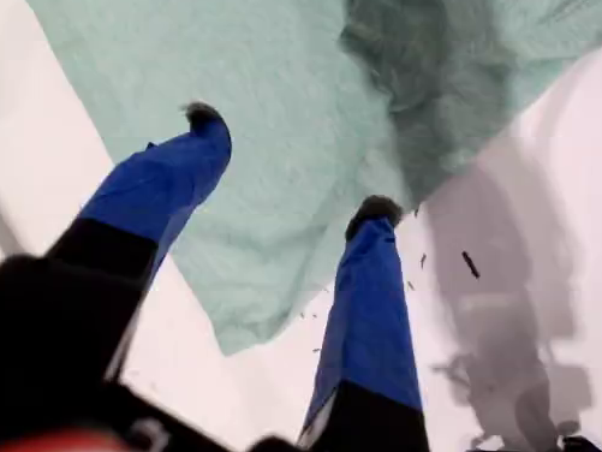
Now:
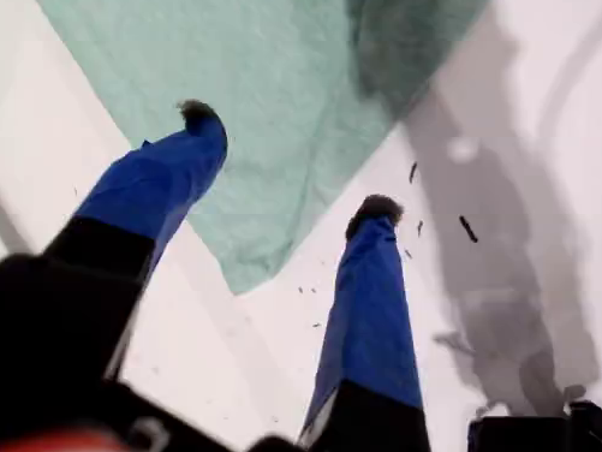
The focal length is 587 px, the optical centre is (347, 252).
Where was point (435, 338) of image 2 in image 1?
[434, 367]
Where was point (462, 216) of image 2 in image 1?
[464, 252]
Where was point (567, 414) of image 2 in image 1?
[561, 448]
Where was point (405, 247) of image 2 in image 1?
[407, 278]
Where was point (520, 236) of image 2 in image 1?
[521, 273]
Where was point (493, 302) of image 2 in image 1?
[492, 335]
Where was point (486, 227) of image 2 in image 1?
[486, 260]
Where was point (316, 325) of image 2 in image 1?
[315, 349]
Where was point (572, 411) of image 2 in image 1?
[565, 446]
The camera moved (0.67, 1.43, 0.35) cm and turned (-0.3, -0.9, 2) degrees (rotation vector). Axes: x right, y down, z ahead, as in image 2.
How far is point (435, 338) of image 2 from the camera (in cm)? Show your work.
Match in image 1: (434, 367)
Lens distortion: small
Corrected for the turn = (434, 367) rotated by (0.3, 0.9, -2) degrees = (447, 361)
Parallax in y = 361 - 338 = 23 px
Pixels from centre = 361 - 252 = 109 px
Depth = (focal length * move down - pixels from centre * move ahead) / parallax = (587 * 1.43 - 109 * 0.35) / 23 = (839.41 - 38.15) / 23 = 801.26 / 23 = 34.8 cm
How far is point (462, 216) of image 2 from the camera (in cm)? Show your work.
Match in image 1: (464, 252)
Lens distortion: small
Corrected for the turn = (464, 252) rotated by (0.3, 0.9, -2) degrees = (473, 245)
Parallax in y = 245 - 216 = 29 px
Pixels from centre = 245 - 252 = -7 px
Depth = (focal length * move down - pixels from centre * move ahead) / parallax = (587 * 1.43 - (-7) * 0.35) / 29 = (839.41 - (-2.45)) / 29 = 841.86 / 29 = 29.0 cm
